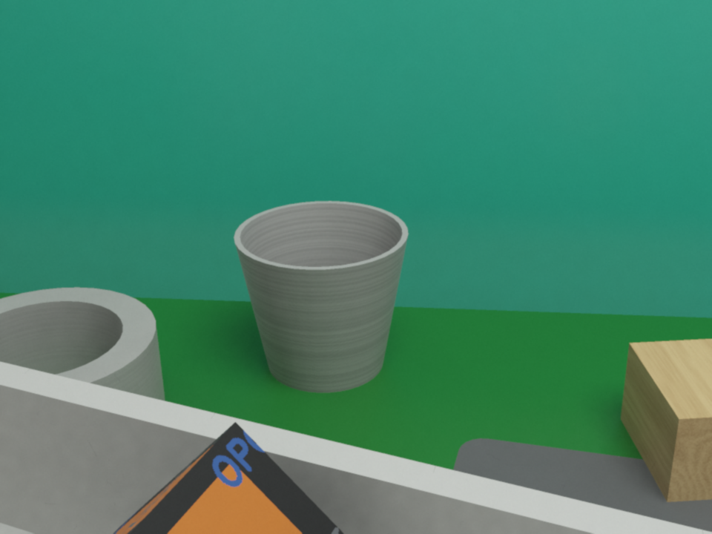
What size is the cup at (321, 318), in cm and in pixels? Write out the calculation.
Real span ≈ 10.7 cm
Edge pixels: (321, 201), (321, 392)
Apparent span = 392 - 201 = 191 px
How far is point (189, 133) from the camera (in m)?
0.668
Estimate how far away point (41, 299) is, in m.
0.503
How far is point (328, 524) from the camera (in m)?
0.294
